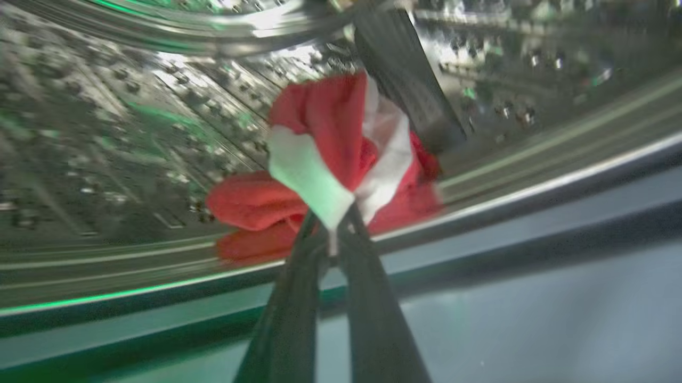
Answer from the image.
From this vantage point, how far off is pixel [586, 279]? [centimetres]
11.1 cm
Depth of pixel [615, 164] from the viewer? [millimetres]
108 mm
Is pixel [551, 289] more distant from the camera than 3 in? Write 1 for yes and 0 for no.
1
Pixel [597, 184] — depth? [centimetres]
11.2 cm
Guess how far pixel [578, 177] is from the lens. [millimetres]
115 mm
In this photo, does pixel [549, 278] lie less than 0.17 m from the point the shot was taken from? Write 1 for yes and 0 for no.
1
